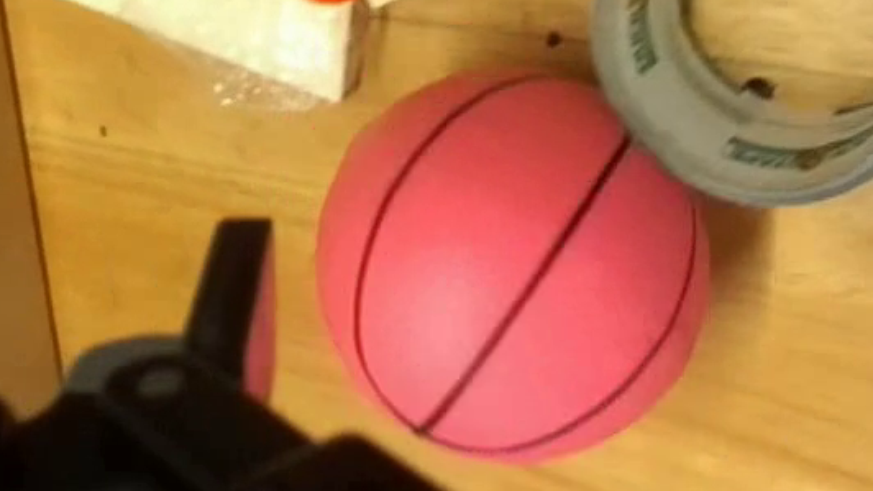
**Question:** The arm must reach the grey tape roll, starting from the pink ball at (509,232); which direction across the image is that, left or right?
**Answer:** Right.

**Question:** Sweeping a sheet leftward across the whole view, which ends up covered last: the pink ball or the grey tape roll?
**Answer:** The pink ball.

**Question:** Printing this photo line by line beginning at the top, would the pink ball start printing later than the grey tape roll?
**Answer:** Yes.

